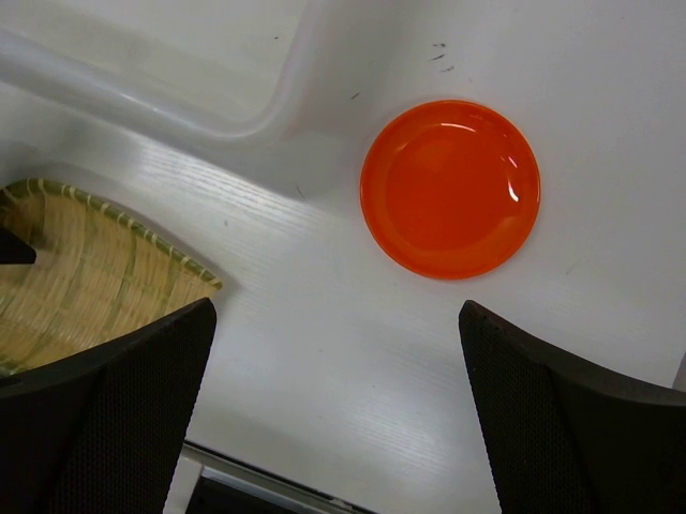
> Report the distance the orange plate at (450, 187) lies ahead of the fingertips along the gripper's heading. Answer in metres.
0.196 metres
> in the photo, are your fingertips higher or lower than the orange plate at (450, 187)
lower
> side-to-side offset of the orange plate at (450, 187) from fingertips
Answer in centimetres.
8.9 centimetres right
